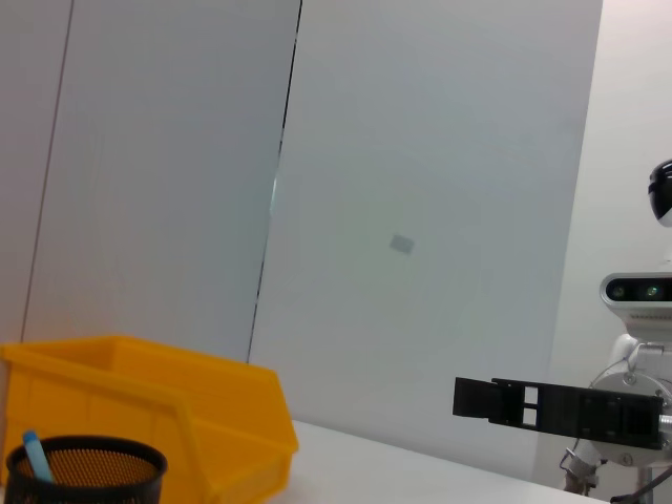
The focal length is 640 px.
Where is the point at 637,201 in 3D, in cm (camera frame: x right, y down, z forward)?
(114.4, -20.0, 239.3)

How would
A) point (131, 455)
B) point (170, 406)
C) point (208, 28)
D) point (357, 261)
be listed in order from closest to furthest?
point (131, 455), point (170, 406), point (208, 28), point (357, 261)

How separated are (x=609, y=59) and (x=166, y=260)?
2.263 metres

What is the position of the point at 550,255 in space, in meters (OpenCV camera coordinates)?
(0.273, 0.001, 0.792)

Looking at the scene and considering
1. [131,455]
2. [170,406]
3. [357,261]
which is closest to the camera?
[131,455]

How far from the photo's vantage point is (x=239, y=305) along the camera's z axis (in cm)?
88.3

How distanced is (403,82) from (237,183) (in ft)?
0.855

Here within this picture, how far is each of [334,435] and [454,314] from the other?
21.9 centimetres

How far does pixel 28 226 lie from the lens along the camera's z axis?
0.538 metres

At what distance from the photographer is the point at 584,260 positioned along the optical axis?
2.448 meters

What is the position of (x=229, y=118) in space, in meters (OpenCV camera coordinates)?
(-0.123, -0.169, 0.789)

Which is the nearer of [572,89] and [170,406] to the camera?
[170,406]

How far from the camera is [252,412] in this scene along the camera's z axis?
57.1 centimetres

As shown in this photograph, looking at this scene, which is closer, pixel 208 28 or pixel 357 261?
pixel 208 28

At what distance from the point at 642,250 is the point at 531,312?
182.5cm

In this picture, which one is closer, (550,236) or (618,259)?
(550,236)

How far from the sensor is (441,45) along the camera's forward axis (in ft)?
2.777

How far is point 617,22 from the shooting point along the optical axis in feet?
8.040

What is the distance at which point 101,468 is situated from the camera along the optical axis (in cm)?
38.3

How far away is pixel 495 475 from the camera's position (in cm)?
76.2

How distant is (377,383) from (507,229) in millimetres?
263

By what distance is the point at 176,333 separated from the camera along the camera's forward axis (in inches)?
29.71

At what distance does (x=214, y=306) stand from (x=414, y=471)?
12.50 inches
